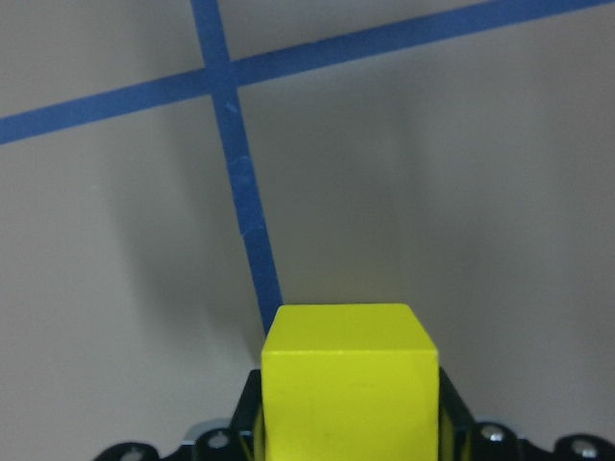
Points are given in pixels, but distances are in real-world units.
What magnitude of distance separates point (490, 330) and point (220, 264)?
0.353 feet

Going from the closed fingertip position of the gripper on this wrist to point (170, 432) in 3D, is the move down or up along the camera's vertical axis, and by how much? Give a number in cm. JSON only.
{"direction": "down", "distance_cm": 2.5}

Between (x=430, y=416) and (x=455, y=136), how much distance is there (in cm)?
9.7

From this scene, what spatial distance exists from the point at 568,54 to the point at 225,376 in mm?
177

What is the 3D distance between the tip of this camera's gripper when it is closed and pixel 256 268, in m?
0.06

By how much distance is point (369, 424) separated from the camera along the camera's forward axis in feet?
0.43

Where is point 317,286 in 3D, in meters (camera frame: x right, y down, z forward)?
(0.003, 0.021, 0.174)

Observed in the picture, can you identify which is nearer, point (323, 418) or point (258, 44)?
point (323, 418)

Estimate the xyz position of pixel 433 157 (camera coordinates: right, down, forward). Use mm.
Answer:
(46, -28, 166)

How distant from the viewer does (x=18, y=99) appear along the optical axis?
17.2cm

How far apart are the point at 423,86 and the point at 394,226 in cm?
5.2

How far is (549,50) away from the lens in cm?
15.9

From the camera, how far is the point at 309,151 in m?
0.17

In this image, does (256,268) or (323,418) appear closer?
(323,418)

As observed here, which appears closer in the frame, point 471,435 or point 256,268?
point 471,435

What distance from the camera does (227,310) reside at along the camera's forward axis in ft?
0.58

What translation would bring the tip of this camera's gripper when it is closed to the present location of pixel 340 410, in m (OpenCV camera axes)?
(-0.003, -0.005, -0.029)

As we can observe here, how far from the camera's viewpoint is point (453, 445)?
120 mm

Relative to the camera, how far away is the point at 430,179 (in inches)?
6.57

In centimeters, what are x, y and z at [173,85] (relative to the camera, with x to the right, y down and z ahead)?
(-5.1, -5.5, 16.7)

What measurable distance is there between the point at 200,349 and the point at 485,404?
0.377 feet

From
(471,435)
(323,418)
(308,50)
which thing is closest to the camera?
(471,435)

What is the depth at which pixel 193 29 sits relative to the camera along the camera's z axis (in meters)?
0.17

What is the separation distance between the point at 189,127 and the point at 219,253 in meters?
0.05

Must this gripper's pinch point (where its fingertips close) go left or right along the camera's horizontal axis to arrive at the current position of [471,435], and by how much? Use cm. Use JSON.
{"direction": "right", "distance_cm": 2.8}

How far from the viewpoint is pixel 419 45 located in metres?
0.16

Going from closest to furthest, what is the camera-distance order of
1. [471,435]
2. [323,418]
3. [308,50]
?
1. [471,435]
2. [323,418]
3. [308,50]
